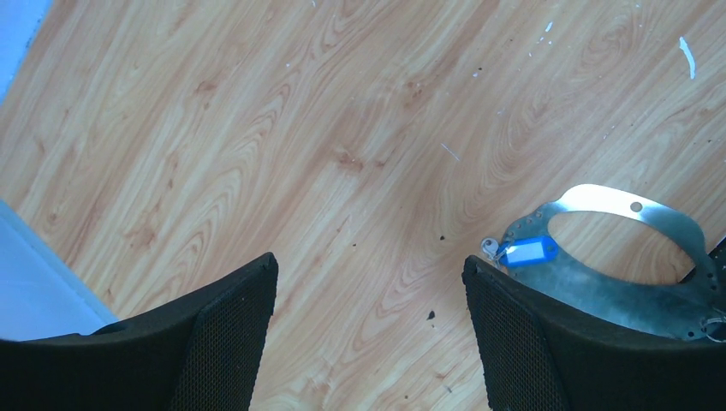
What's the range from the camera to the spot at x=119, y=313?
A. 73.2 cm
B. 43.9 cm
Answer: B. 43.9 cm
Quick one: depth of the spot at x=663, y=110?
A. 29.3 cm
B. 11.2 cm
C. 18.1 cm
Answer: A. 29.3 cm
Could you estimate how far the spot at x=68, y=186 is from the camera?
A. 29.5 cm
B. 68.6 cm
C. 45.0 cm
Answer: C. 45.0 cm
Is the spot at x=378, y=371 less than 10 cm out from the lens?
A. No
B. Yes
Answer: A. No
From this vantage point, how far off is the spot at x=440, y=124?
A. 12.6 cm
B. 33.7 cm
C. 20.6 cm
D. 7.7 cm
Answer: B. 33.7 cm
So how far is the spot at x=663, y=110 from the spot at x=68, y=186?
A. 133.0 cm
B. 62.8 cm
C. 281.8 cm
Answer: B. 62.8 cm
